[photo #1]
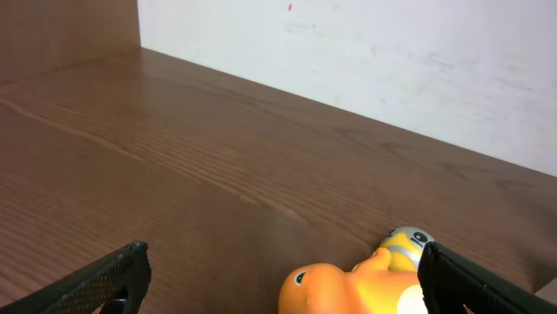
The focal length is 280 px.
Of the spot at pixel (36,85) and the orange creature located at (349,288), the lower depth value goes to the orange creature located at (349,288).
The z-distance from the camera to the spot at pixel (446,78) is 0.53 metres.
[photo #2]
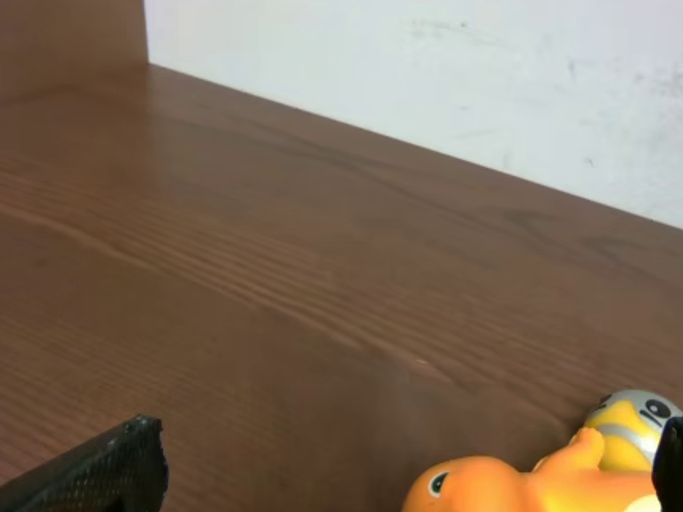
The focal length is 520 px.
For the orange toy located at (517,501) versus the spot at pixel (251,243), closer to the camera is the orange toy located at (517,501).
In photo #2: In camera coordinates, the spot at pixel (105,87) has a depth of 0.66 metres.
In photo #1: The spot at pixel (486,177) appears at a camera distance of 0.50 metres.
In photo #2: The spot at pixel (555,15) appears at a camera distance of 0.50 metres.
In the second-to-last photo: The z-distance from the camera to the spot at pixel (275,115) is 0.54 metres.
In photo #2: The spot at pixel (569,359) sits 0.36 metres from the camera.
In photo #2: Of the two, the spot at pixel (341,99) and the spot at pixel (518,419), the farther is the spot at pixel (341,99).
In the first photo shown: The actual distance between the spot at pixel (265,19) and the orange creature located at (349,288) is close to 0.54 metres.
